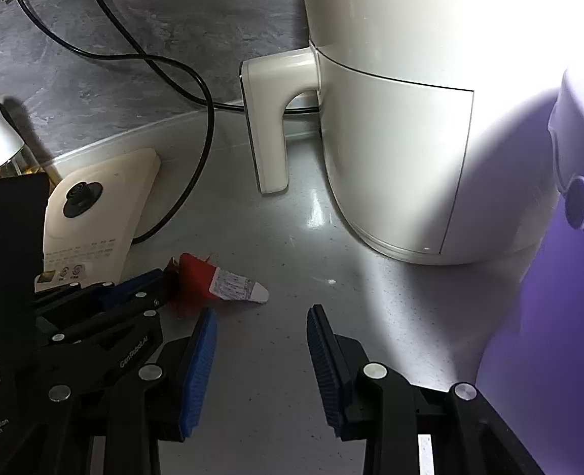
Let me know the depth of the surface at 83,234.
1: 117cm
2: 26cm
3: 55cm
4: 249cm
2
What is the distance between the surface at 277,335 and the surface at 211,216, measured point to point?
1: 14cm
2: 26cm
1
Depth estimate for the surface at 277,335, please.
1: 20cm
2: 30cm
1
